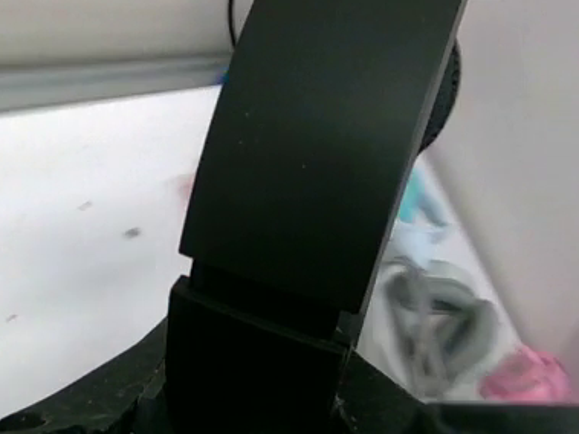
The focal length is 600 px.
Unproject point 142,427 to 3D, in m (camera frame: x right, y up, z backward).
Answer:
(-0.019, -0.027, -0.077)

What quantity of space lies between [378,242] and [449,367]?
687 millimetres

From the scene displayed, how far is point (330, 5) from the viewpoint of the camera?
0.070 meters

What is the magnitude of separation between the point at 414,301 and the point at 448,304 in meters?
0.048

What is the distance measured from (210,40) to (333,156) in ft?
2.273

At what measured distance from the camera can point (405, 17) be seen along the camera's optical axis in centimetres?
6.9

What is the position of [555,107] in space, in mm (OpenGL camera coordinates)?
(355, 145, -813)

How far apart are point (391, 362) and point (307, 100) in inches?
27.28

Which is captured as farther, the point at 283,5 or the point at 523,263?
the point at 523,263

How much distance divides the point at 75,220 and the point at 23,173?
0.062m

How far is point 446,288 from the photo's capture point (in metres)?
0.714

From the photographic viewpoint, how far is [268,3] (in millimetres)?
71

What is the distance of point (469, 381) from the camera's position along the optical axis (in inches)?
27.67

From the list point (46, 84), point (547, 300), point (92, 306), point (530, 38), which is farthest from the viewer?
point (547, 300)

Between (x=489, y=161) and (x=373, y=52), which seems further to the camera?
(x=489, y=161)

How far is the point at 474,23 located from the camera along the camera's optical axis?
0.869m

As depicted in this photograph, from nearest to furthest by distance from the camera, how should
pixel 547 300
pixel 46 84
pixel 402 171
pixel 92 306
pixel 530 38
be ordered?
pixel 402 171 < pixel 92 306 < pixel 46 84 < pixel 530 38 < pixel 547 300

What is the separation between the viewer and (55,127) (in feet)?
1.907

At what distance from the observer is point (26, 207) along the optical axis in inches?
20.96

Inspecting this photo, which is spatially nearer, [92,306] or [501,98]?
[92,306]

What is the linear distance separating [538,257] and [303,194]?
2.900ft

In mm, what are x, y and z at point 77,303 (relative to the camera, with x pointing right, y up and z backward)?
(-188, -77, -524)

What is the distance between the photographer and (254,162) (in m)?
0.070
